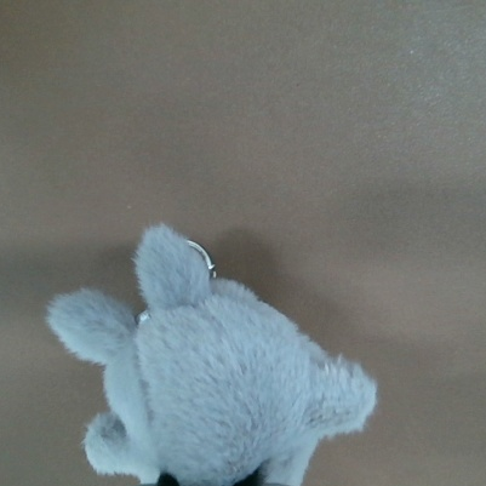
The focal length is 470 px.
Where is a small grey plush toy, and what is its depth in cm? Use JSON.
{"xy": [219, 393], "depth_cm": 11.7}
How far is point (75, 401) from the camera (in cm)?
21.2
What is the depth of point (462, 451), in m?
0.201
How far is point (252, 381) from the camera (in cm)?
11.9
